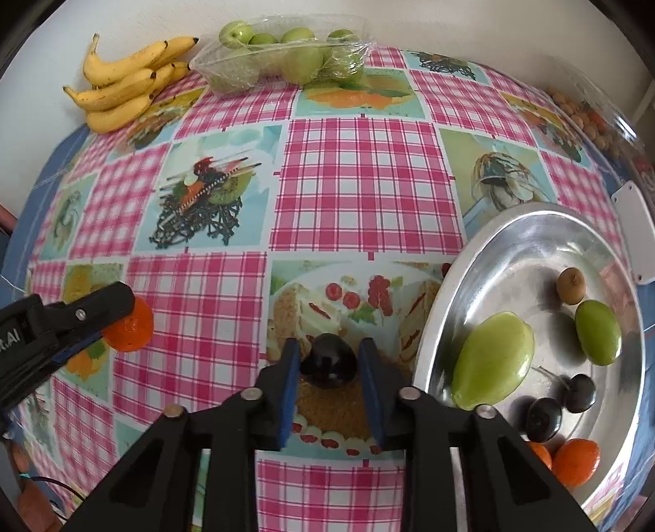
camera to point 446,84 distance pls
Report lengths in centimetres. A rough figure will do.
Close to 22 cm.
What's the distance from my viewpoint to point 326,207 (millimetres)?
About 165 mm from the camera.
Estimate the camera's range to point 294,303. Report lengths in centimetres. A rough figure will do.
Depth: 14 cm.
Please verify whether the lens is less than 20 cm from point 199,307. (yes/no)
yes
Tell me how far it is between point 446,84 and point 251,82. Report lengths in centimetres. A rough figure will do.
About 21 cm apart.
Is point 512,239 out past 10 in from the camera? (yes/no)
no
